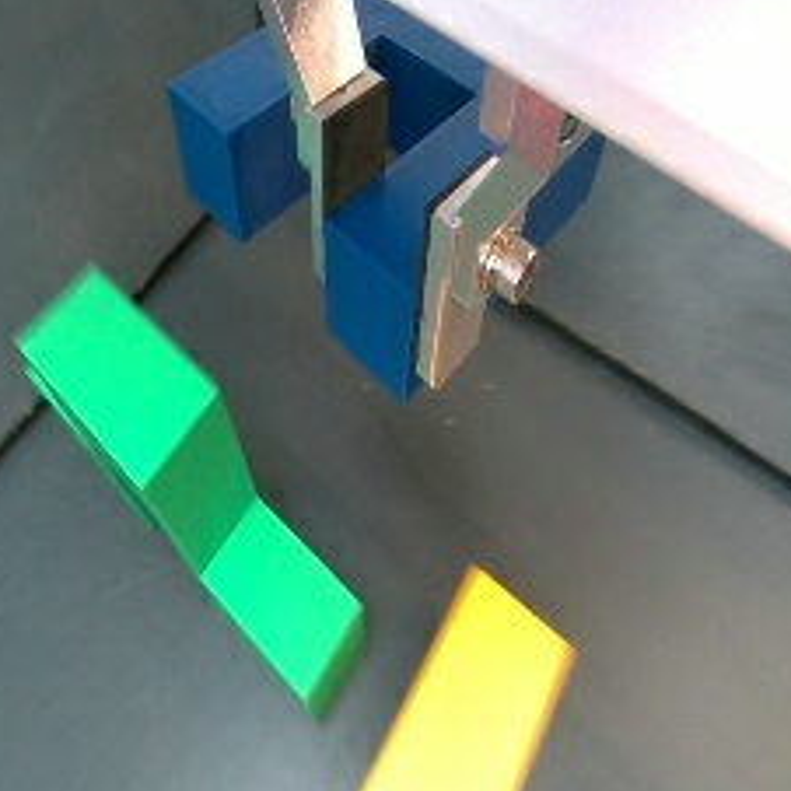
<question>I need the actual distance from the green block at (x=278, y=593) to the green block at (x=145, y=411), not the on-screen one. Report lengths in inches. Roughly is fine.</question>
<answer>3in.</answer>
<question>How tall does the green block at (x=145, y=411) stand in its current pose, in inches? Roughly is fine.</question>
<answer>4in.</answer>
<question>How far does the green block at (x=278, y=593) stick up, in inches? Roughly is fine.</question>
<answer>2in.</answer>
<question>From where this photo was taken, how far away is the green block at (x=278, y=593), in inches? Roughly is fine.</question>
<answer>7in.</answer>
